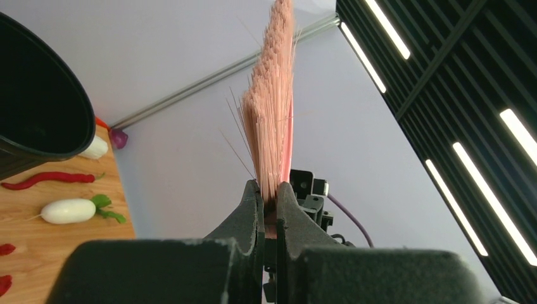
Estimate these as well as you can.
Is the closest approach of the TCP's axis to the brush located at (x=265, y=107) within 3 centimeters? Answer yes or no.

No.

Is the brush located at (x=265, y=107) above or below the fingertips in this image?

Above.

